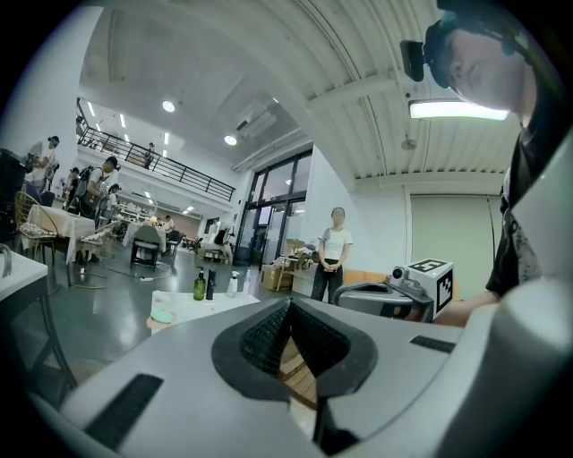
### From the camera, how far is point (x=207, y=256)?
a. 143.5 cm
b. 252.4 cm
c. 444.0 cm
c

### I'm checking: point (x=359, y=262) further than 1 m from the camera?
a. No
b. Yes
b

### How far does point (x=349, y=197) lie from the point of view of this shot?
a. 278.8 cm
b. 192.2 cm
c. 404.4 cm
a

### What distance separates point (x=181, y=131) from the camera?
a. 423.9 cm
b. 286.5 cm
a

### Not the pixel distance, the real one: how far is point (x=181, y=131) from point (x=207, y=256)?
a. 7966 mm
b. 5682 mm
b

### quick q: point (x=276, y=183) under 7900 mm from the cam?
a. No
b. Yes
b

